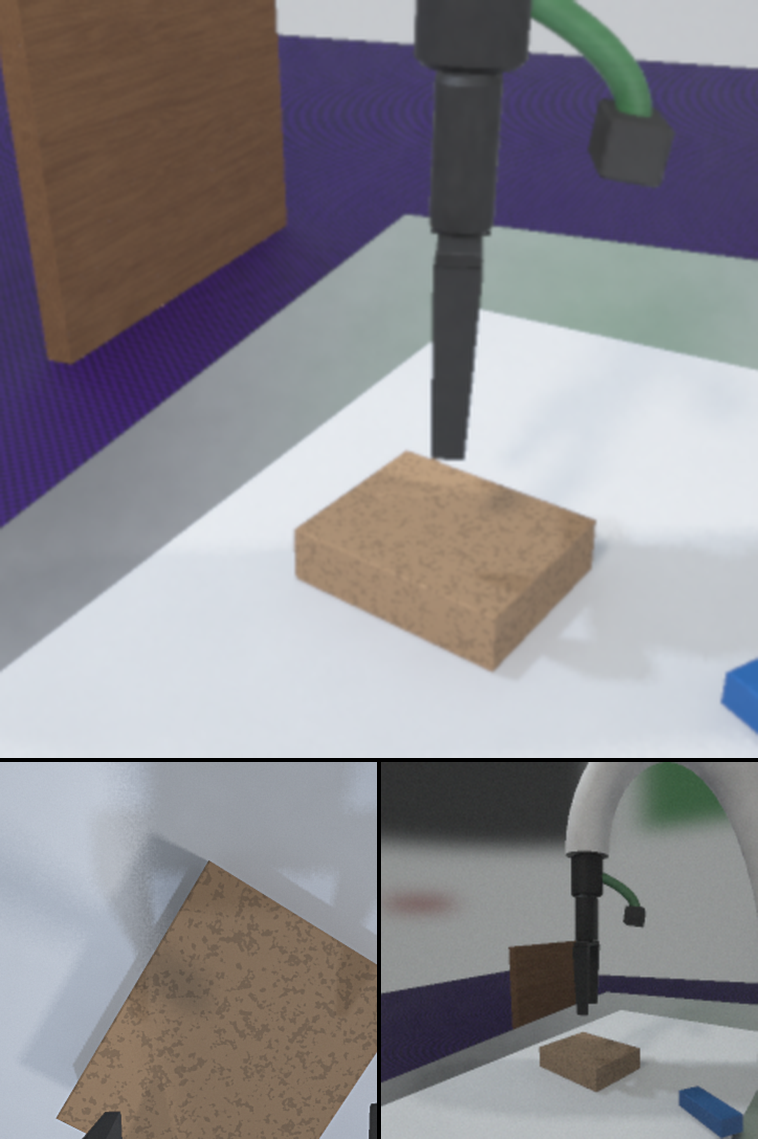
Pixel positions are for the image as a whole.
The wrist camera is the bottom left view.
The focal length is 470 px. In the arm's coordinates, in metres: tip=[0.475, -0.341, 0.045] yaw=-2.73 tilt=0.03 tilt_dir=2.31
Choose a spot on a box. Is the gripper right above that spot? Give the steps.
Box: at (239, 1025)
Spot straight below the gripper: (238, 1051)
Error right in the image ~ 0.000 m
Error up in the image ~ 0.011 m
Image right, in the arm's axes = (cos(yaw), sin(yaw)) = (cos(-2.73), sin(-2.73)) = (-0.916, -0.400)
Image up, in the arm's axes = (-sin(yaw), cos(yaw)) = (0.400, -0.916)
Move = error right * image right + error up * image up = 0.000 * (-0.916, -0.400) + 0.011 * (0.400, -0.916) = (0.004, -0.010) m
Target = tip + move = (0.475, -0.341) + (0.004, -0.010) = (0.479, -0.351) m
Length of the move = sqrt(0.004**2 + (-0.010)**2) = 0.011 m
Lined up (within 0.02 m)? 0.011 < 0.02, so yes
